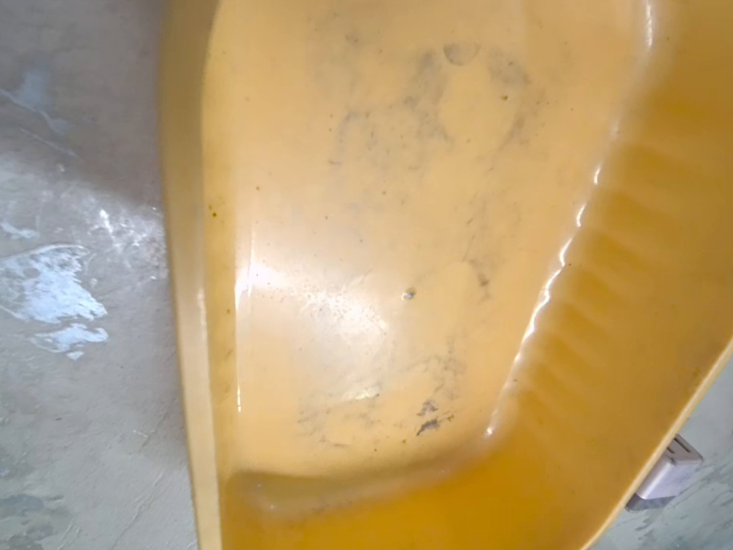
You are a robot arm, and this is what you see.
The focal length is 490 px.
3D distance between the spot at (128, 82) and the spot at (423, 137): 3.1 inches.
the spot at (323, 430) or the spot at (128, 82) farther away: The spot at (323, 430).
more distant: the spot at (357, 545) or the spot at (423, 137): The spot at (357, 545).
